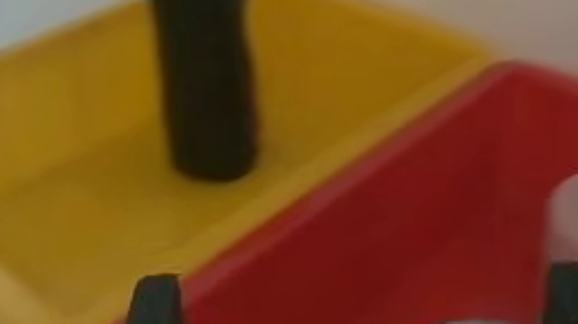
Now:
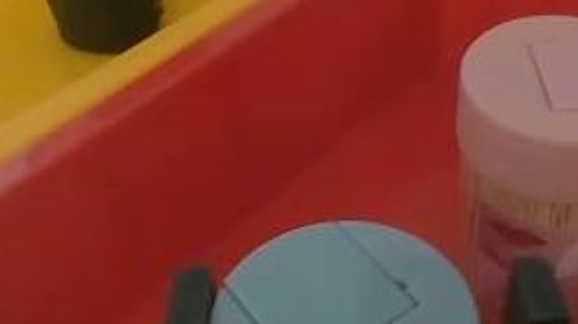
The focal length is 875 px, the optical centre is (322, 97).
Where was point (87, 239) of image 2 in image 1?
out of view
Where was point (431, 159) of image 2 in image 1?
[499, 282]
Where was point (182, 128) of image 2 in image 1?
[317, 248]
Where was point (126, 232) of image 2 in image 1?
out of view
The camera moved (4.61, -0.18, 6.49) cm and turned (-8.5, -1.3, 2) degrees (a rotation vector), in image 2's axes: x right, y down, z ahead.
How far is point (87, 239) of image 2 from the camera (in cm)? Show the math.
In image 1: out of view, so can't triangulate
Depth ≈ 23.6 cm
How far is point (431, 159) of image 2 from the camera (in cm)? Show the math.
In image 1: (499, 282)
Lens distortion: small
With the camera's turn undone = (499, 282) rotated by (8.5, 1.3, -2) degrees = (520, 144)
Parallax in x = 520 − 431 = 89 px
Pixels from centre = 520 − 322 = 198 px
Depth = (focal length × move right − pixels from centre × move ahead) ÷ parallax = (875 × 4.61 − 198 × 6.49) ÷ 89 = (4033.75 − 1285.02) ÷ 89 = 2748.73 ÷ 89 = 30.9 cm
